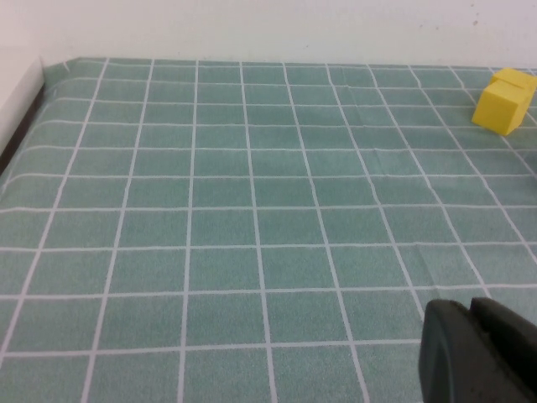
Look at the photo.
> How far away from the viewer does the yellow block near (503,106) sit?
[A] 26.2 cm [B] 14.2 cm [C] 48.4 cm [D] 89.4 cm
[C] 48.4 cm
